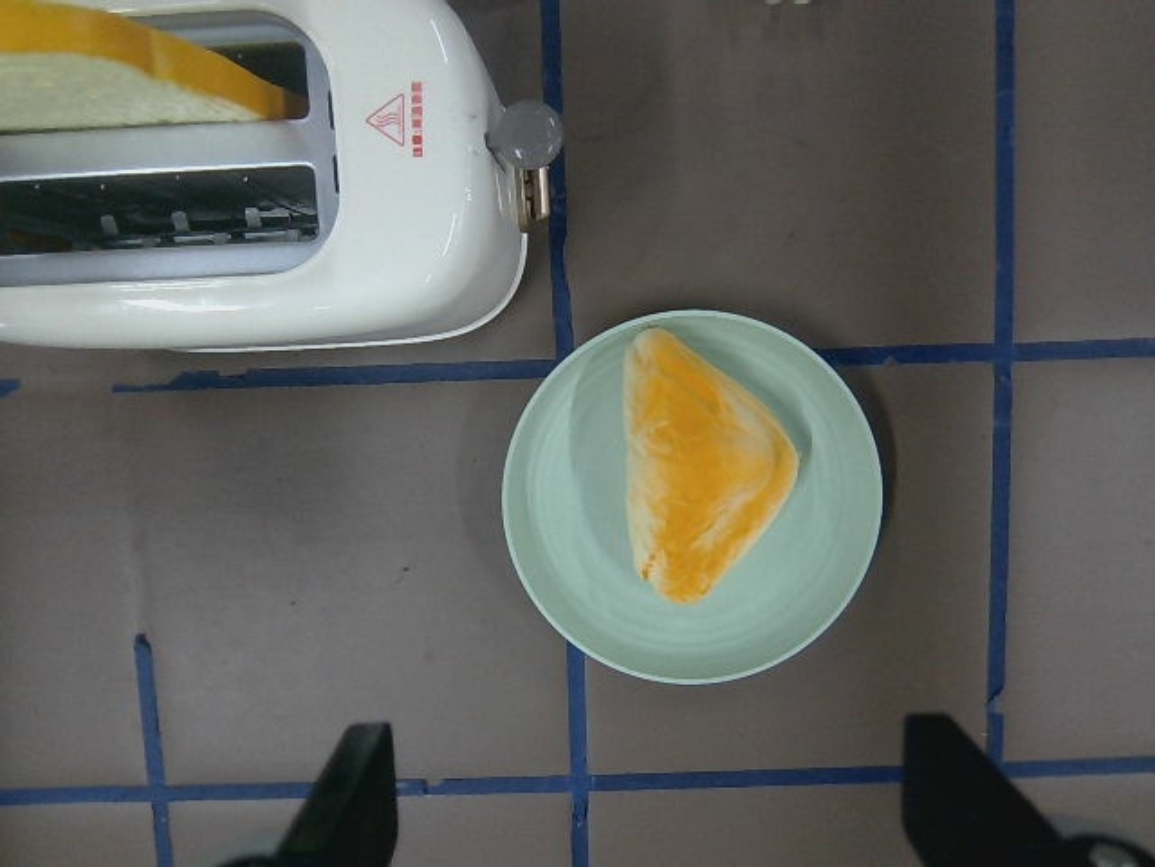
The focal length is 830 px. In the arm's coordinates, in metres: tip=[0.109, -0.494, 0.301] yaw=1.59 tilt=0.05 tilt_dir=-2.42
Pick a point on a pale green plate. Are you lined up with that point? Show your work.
Pale green plate: at (558, 526)
Where the gripper would land: (625, 516)
Error right in the image ≈ -0.036 m
Error up in the image ≈ -0.007 m
Image right, in the arm's axes = (cos(yaw), sin(yaw)) = (cos(1.59), sin(1.59)) = (-0.019, 1.000)
Image up, in the arm's axes = (-sin(yaw), cos(yaw)) = (-1.000, -0.019)
Move = error right × image right + error up × image up = -0.036 × (-0.019, 1.000) + (-0.007) × (-1.000, -0.019) = (0.008, -0.036) m
New position = tip + move = (0.109, -0.494) + (0.008, -0.036) = (0.117, -0.530) m
Length of the move = √(0.008² + (-0.036)²) = 0.037 m
Lined up (within 0.02 m)? 0.037 ≥ 0.02, so no
